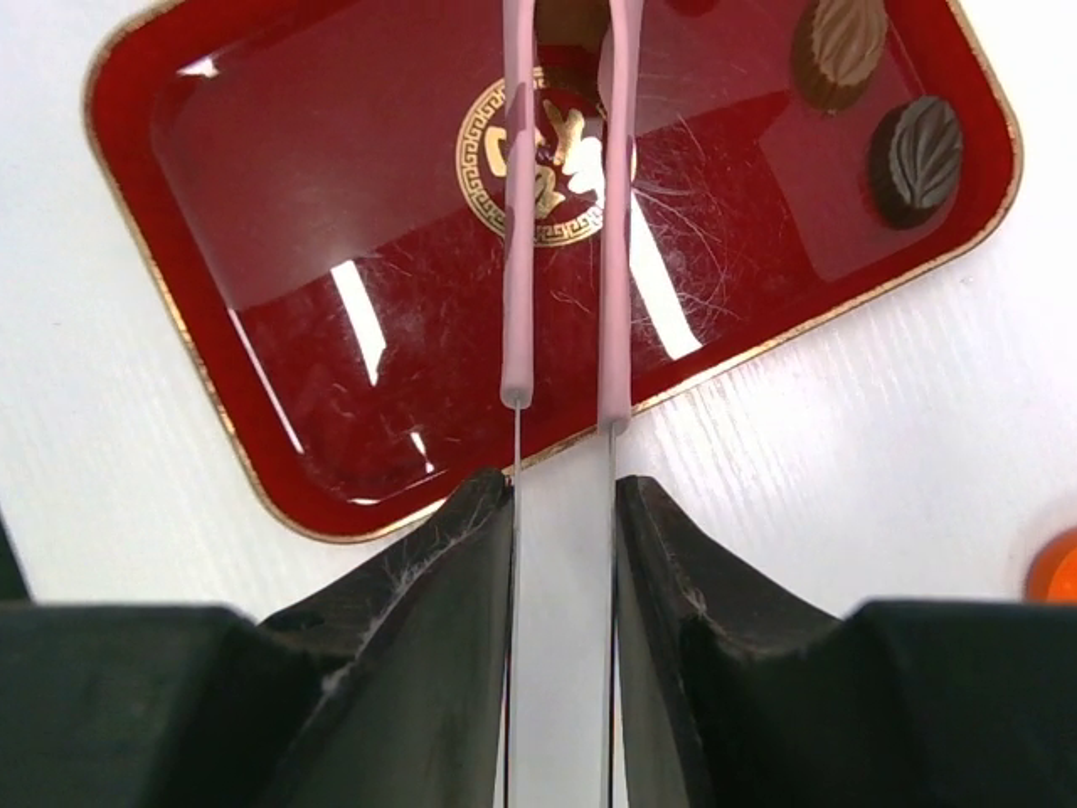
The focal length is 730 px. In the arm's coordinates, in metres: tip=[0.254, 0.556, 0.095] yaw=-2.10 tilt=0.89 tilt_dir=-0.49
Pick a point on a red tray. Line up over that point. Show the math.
Red tray: at (291, 116)
Going straight down, the gripper lands at: (579, 462)
Error right in the picture ≈ -0.090 m
Error up in the picture ≈ 0.108 m
Picture right, in the arm's axes = (cos(yaw), sin(yaw)) = (cos(-2.10), sin(-2.10)) = (-0.505, -0.863)
Picture up, in the arm's axes = (-sin(yaw), cos(yaw)) = (0.863, -0.505)
Move = error right × picture right + error up × picture up = -0.090 × (-0.505, -0.863) + 0.108 × (0.863, -0.505) = (0.139, 0.023) m
New position = tip + move = (0.254, 0.556) + (0.139, 0.023) = (0.393, 0.579) m
Length of the move = √(0.139² + 0.023²) = 0.141 m
Lined up already (within 0.02 m)? 0.141 ≥ 0.02, so no
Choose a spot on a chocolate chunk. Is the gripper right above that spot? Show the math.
Chocolate chunk: at (916, 147)
Going straight down, the gripper lands at: (579, 462)
Error right in the picture ≈ 0.096 m
Error up in the picture ≈ 0.091 m
Picture right, in the arm's axes = (cos(yaw), sin(yaw)) = (cos(-2.10), sin(-2.10)) = (-0.505, -0.863)
Picture up, in the arm's axes = (-sin(yaw), cos(yaw)) = (0.863, -0.505)
Move = error right × picture right + error up × picture up = 0.096 × (-0.505, -0.863) + 0.091 × (0.863, -0.505) = (0.030, -0.129) m
New position = tip + move = (0.254, 0.556) + (0.030, -0.129) = (0.284, 0.427) m
Length of the move = √(0.030² + (-0.129)²) = 0.132 m
Lined up (within 0.02 m)? 0.132 ≥ 0.02, so no
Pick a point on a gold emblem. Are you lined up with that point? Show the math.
Gold emblem: at (569, 143)
Going straight down, the gripper lands at: (579, 462)
Error right in the picture ≈ -0.003 m
Error up in the picture ≈ 0.098 m
Picture right, in the arm's axes = (cos(yaw), sin(yaw)) = (cos(-2.10), sin(-2.10)) = (-0.505, -0.863)
Picture up, in the arm's axes = (-sin(yaw), cos(yaw)) = (0.863, -0.505)
Move = error right × picture right + error up × picture up = -0.003 × (-0.505, -0.863) + 0.098 × (0.863, -0.505) = (0.086, -0.047) m
New position = tip + move = (0.254, 0.556) + (0.086, -0.047) = (0.340, 0.509) m
Length of the move = √(0.086² + (-0.047)²) = 0.098 m
Lined up (within 0.02 m)? 0.098 ≥ 0.02, so no
